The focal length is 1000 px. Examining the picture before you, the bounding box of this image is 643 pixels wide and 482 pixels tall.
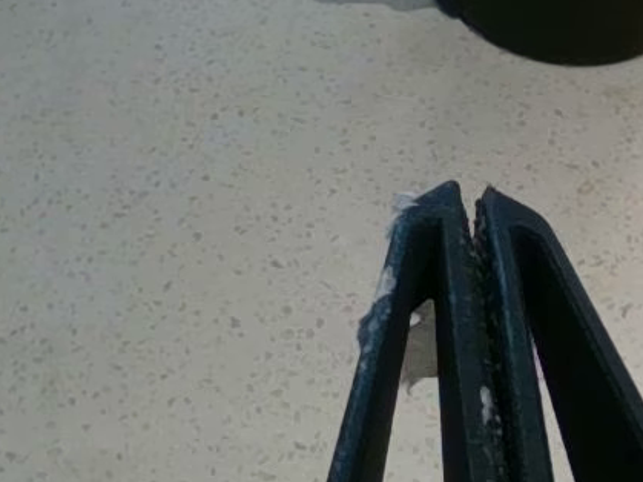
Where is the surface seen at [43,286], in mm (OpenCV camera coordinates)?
(-117, 19, 431)

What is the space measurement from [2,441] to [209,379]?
0.271 feet

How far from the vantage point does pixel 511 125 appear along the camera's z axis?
0.475m

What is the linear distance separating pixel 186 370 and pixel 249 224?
0.075 m

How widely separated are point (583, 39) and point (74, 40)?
25.2 cm

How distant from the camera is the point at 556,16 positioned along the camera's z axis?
0.473 meters

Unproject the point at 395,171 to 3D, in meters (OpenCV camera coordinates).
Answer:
(0.034, -0.032, 0.461)

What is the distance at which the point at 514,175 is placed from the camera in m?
0.459

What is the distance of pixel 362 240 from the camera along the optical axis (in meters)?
0.439

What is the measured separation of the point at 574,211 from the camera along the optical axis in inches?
17.54

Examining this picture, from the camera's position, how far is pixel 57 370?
0.410 metres

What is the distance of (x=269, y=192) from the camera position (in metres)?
0.456

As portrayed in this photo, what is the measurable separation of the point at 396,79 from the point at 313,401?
0.580 feet

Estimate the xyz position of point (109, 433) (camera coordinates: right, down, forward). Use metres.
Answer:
(-0.082, 0.074, 0.393)

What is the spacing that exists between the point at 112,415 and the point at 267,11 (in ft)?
0.756

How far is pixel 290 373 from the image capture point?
0.403 m

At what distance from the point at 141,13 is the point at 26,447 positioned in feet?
0.779

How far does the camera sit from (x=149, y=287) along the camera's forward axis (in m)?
0.429
